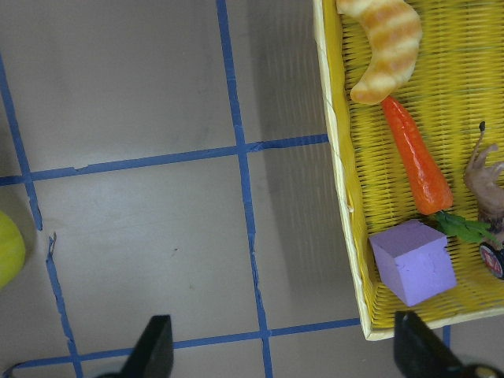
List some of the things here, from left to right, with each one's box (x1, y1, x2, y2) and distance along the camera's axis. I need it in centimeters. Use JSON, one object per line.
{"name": "yellow-green ball", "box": [0, 212, 25, 288], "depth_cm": 40.3}
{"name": "yellow woven basket", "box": [313, 0, 504, 340], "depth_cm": 39.3}
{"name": "toy croissant", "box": [336, 0, 422, 105], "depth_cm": 34.3}
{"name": "purple foam cube", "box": [369, 220, 457, 306], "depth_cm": 36.5}
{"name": "orange toy carrot", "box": [381, 96, 453, 215], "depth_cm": 38.5}
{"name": "brown toy animal figure", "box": [465, 121, 504, 250], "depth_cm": 39.7}

